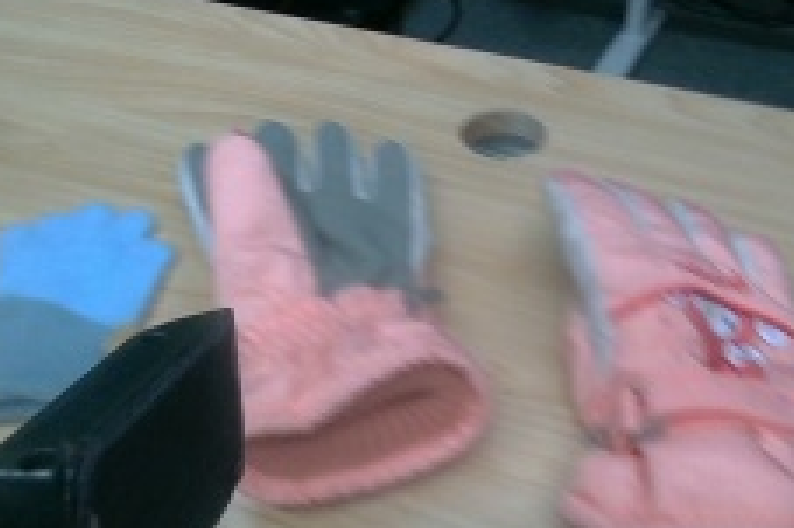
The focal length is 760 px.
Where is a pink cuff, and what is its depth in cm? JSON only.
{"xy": [365, 386], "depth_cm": 25.3}
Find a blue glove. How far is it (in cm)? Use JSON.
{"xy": [82, 257], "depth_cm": 35.8}
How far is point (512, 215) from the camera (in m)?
0.392
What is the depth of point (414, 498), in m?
0.280
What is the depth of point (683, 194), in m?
0.402
